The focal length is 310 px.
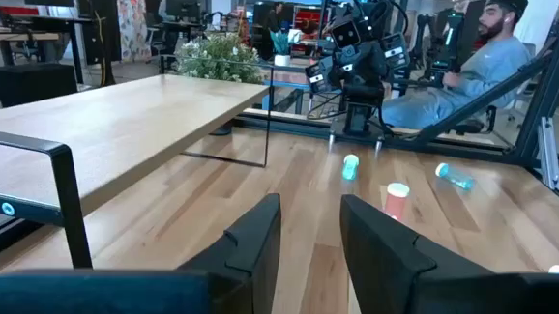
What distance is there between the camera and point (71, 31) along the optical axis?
3.649 metres

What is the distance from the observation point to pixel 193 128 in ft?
0.971

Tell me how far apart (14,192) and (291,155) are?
1.627ft

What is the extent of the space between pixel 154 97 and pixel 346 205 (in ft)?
1.163

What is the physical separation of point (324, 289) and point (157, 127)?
229mm

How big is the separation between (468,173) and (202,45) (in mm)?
585

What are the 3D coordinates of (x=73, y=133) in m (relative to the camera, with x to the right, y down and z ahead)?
(-0.170, -0.019, 0.260)

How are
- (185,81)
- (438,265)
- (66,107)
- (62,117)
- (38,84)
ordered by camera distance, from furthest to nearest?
(38,84) > (185,81) > (66,107) > (62,117) > (438,265)

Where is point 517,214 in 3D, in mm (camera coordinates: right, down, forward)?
(372, 89, 475)

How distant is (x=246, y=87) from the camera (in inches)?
19.38

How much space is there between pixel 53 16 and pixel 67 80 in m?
0.882

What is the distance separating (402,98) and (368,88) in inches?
3.36

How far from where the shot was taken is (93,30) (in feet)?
13.535

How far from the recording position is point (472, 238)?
1.339 ft

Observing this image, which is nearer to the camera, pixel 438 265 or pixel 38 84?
pixel 438 265

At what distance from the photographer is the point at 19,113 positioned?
0.298m

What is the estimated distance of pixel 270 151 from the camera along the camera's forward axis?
2.125 ft

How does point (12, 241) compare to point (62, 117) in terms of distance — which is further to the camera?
point (12, 241)

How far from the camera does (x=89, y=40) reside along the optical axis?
408.8 cm

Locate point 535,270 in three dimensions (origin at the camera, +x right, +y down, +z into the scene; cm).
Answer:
(30.0, 13.3, 35.7)

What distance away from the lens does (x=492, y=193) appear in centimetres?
53.3

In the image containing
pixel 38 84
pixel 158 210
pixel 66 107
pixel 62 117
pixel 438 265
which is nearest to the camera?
pixel 438 265

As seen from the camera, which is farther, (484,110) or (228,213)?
(484,110)
